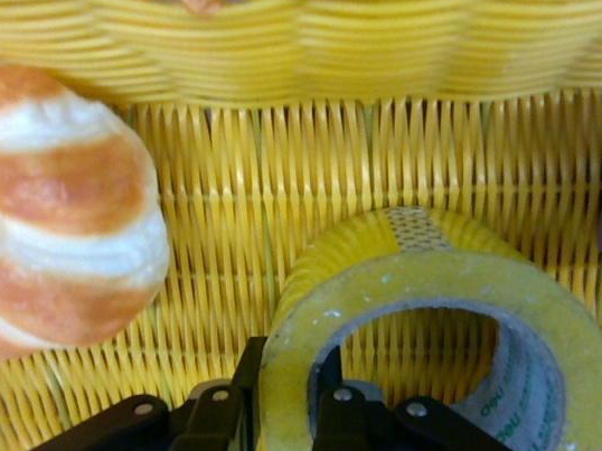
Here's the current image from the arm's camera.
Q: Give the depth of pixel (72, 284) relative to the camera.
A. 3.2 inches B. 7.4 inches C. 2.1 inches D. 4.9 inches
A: D. 4.9 inches
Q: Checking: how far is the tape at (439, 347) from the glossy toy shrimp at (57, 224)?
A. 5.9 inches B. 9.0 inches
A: A. 5.9 inches
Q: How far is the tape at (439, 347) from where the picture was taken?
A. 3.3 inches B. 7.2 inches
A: B. 7.2 inches
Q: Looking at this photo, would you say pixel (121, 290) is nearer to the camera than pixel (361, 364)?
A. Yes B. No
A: A. Yes
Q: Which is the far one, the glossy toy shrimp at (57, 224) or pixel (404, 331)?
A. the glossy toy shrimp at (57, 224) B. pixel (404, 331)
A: B. pixel (404, 331)
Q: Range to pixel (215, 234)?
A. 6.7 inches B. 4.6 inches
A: A. 6.7 inches
